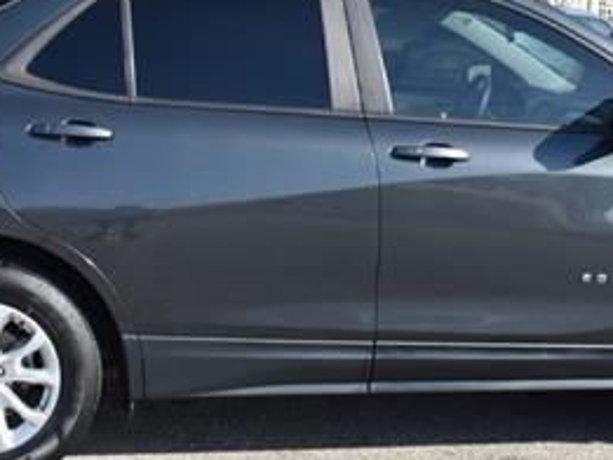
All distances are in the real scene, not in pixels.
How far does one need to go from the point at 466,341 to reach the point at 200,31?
1.40 metres

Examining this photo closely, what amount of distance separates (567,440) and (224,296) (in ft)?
4.63

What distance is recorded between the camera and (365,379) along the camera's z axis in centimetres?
400

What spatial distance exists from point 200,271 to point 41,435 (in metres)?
0.76

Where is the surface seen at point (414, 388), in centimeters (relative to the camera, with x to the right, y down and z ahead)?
(37, 55, 404)

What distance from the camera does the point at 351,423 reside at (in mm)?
4471

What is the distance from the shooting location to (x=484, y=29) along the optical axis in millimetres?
4071

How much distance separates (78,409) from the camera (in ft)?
12.8

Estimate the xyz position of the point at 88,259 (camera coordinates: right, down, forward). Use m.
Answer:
(-0.72, 0.10, 3.85)

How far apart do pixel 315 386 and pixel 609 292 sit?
1.05 meters

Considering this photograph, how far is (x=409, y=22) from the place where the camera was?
403 cm

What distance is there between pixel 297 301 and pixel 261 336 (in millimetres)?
169

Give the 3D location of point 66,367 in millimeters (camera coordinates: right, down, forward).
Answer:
(-795, 455, 3900)

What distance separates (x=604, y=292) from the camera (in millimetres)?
3979

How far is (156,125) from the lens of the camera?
384cm

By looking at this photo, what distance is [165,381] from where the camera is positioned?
13.0 ft

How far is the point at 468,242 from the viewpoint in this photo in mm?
3893

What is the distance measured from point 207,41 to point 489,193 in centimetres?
109
